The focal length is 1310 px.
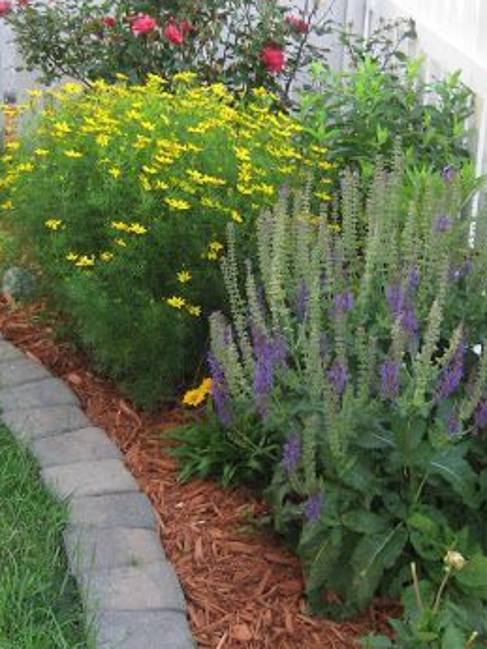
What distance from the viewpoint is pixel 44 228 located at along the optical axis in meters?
3.83

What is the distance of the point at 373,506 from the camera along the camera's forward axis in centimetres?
283

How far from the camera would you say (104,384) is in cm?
383

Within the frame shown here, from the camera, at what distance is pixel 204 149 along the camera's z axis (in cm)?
375

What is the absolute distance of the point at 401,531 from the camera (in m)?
2.74

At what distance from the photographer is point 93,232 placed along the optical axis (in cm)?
372

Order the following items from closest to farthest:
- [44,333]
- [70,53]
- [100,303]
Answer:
[100,303] < [44,333] < [70,53]

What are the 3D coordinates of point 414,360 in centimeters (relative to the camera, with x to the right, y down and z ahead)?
(35, 7, 268)

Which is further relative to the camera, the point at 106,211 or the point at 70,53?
the point at 70,53

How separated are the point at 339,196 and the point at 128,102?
724mm

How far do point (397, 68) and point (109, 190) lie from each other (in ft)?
5.71

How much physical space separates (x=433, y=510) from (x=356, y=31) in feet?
11.6

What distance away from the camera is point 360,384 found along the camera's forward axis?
108 inches

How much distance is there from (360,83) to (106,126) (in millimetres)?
1014

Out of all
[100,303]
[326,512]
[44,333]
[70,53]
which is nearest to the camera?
[326,512]

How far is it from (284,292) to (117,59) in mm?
2209

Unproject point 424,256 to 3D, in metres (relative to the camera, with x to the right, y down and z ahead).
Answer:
(0.43, -0.16, 3.10)

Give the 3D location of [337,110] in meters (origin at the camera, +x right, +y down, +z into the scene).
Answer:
(0.33, -0.76, 4.64)

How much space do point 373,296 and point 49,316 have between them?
1.26 meters

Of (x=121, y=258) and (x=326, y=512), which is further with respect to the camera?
(x=121, y=258)

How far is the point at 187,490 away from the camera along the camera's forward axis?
3.27 metres

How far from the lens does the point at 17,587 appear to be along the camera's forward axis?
2.74 metres

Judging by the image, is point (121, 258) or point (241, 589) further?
point (121, 258)
